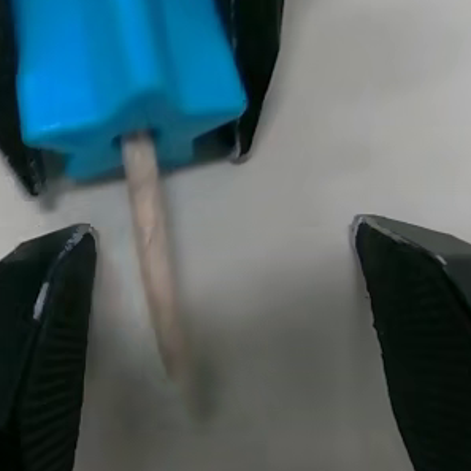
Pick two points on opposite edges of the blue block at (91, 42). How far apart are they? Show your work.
Actual size ≈ 3.0 cm
Opposite edges: (19, 54), (219, 22)
Size in the image = sqrt((219 - 19)^2 + (54 - 22)^2) = 203 px
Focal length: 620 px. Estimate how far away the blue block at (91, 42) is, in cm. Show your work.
Distance = focal length * actual size / size in the image = 620 * 3.0 / 203 = 9.2 cm
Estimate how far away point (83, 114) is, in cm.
8.6
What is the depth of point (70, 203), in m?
0.105
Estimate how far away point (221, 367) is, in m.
0.096
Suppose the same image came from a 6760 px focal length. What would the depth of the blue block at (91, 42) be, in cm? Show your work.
Distance = focal length * actual size / size in the image = 6760 * 3.0 / 203 = 99.9 cm
